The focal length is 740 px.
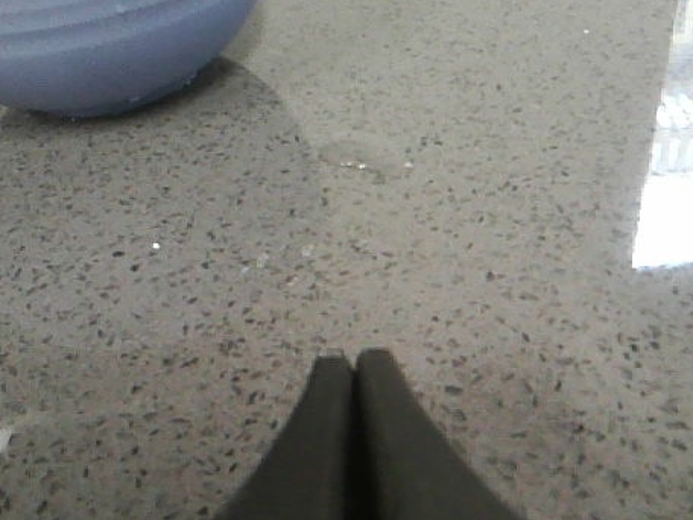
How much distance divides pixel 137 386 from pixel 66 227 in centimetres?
6.9

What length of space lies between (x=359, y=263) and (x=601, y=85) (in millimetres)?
114

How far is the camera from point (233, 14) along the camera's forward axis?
0.24 metres

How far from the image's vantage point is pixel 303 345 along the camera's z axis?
0.17m

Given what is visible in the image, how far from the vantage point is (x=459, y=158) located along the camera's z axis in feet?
0.72

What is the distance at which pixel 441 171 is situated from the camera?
0.22 metres

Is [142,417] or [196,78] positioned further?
[196,78]

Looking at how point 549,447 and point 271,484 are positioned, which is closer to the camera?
point 271,484

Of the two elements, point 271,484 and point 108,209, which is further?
point 108,209

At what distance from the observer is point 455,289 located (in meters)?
0.18

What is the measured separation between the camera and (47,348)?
0.18 metres

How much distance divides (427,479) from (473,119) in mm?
173

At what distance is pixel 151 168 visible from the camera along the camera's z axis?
0.768ft

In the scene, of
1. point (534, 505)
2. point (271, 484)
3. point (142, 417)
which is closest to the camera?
point (271, 484)

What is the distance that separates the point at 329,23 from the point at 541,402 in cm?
20.4

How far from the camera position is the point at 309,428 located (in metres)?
0.09

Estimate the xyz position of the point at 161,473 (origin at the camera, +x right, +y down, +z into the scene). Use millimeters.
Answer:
(-36, 41, 150)

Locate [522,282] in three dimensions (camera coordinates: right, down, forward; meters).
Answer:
(0.042, 0.005, 0.179)

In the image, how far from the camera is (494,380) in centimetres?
15.8

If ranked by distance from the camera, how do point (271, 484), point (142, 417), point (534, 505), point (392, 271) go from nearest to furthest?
point (271, 484) < point (534, 505) < point (142, 417) < point (392, 271)

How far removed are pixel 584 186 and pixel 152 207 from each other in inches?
4.86

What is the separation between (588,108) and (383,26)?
10.1 centimetres

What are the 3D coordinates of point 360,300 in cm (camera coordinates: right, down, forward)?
(0.3, 1.0, 18.0)
